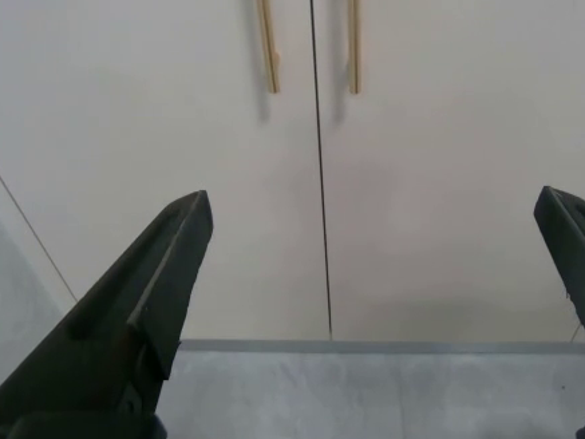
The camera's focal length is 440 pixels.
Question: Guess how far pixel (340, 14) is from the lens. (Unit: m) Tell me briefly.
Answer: Roughly 0.360 metres from the viewpoint.

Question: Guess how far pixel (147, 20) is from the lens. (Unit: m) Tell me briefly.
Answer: Roughly 0.383 metres from the viewpoint.

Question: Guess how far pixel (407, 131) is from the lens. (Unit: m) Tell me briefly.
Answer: Roughly 0.421 metres from the viewpoint.

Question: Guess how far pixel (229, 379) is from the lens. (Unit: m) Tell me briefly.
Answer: Roughly 0.827 metres from the viewpoint.

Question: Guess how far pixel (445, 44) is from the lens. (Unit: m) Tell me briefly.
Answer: Roughly 0.365 metres from the viewpoint.

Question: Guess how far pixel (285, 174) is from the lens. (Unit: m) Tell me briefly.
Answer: Roughly 0.468 metres from the viewpoint.

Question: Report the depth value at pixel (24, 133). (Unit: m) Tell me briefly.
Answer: 0.474 metres, roughly.

